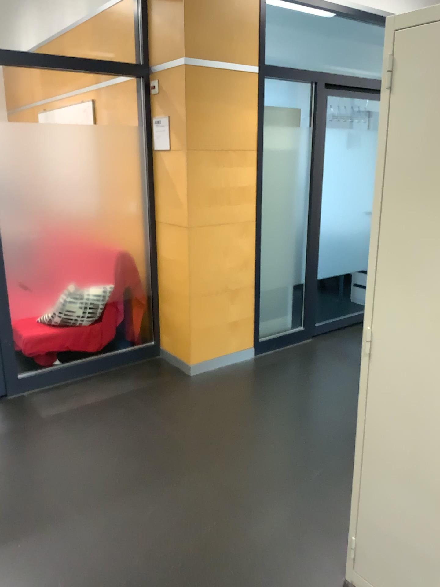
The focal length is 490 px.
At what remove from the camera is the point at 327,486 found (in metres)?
2.32

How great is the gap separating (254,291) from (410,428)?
7.62 feet

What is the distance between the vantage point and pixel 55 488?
7.62 feet

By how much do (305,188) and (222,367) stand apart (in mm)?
1547

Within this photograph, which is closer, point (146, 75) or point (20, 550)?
point (20, 550)

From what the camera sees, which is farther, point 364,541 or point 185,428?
point 185,428

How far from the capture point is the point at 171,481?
238cm

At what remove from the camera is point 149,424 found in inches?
114

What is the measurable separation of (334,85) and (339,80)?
0.05m

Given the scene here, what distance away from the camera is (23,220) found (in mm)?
3113

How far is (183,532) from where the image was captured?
2053mm

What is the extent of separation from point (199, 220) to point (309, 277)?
1.21 m

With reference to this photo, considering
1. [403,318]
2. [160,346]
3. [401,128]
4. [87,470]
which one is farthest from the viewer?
[160,346]

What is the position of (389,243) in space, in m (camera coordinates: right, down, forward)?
(0.50, -0.13, 1.44)

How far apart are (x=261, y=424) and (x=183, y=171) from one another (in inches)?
66.0

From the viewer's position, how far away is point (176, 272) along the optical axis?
3529 millimetres

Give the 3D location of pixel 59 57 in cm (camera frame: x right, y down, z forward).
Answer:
(-99, -142, 304)

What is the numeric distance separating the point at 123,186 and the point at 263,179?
40.6 inches

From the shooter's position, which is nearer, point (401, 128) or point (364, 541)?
point (401, 128)

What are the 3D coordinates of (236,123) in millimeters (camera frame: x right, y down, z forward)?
(116, -1114, 3363)

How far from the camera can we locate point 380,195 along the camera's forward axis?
144cm

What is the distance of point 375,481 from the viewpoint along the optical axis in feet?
5.37

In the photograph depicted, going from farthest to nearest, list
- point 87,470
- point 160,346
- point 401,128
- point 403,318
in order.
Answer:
point 160,346
point 87,470
point 403,318
point 401,128
